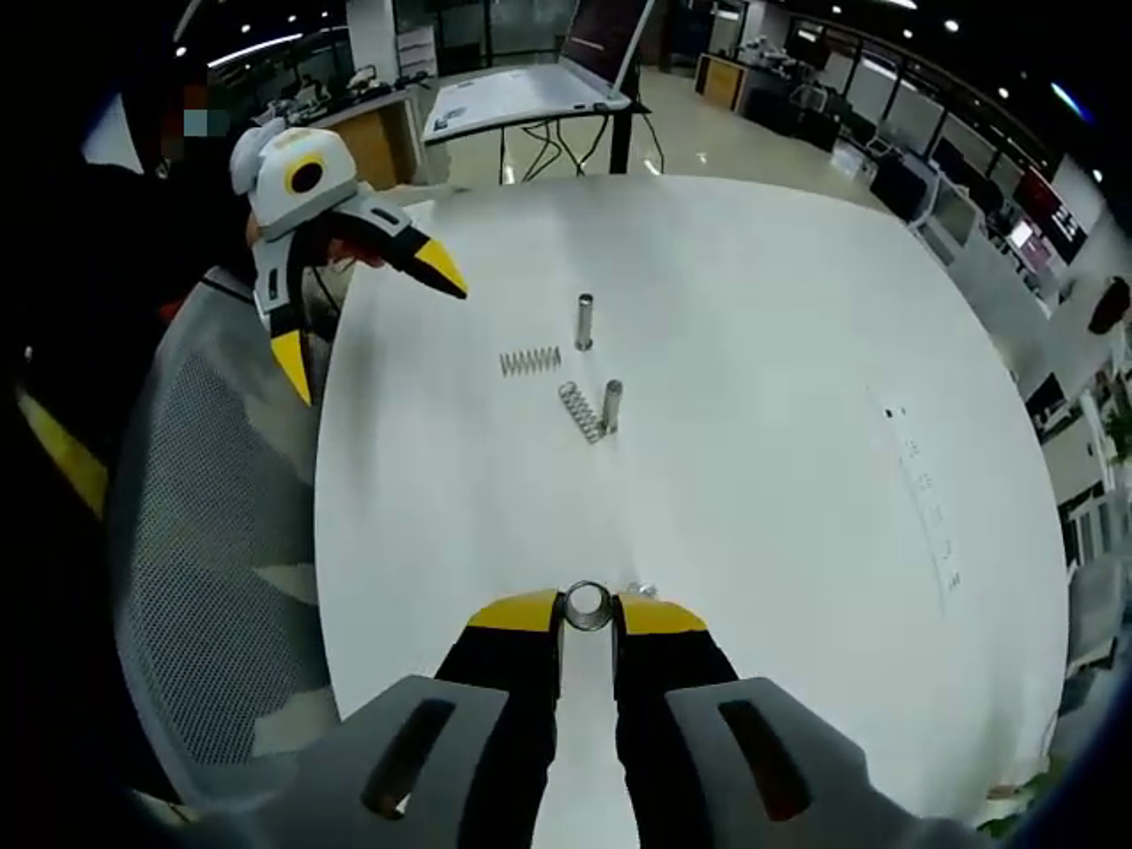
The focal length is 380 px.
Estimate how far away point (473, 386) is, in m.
0.315
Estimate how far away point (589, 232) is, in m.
0.417
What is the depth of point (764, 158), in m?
2.359
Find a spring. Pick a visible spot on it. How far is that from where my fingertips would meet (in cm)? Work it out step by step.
Where the fingertips would meet: at (591, 604), depth ≈ 12.5 cm
Spring: at (533, 361), depth ≈ 32.6 cm
Forward = object depth - fingertip depth = 32.6 - 12.5 = 20.1 cm
Right of the fingertips ≈ -4.5 cm
Down from the fingertips ≈ -12.5 cm
Total distance = √(forward² + right² + down²) = √(20.1² + (-4.5)² + (-12.5)²) = 24.1 cm
